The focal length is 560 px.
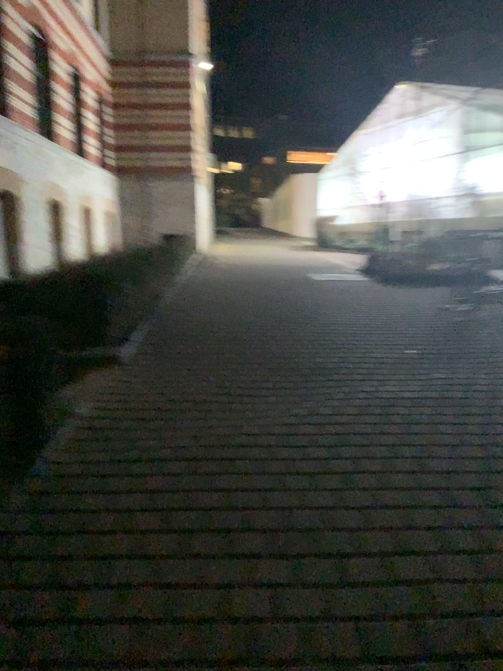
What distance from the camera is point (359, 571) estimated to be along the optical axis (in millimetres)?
2352

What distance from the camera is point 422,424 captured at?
13.2 ft

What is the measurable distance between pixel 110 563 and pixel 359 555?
3.54ft

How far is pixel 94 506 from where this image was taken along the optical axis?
2.85m

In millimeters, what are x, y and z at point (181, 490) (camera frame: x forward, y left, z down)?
(3033, 378, 880)

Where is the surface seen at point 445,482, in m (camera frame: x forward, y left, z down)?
(3.15, -1.10, 0.87)

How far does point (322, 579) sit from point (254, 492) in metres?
0.78

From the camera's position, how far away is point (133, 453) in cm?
352

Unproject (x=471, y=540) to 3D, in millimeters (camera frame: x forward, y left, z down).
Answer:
(2600, -1030, 986)

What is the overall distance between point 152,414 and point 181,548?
5.99 ft

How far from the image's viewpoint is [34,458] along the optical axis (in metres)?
3.38

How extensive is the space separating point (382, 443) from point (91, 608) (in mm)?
2180

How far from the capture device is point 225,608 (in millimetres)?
2123

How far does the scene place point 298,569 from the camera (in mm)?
2369

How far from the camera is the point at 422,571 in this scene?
236cm

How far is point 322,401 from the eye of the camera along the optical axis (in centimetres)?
455
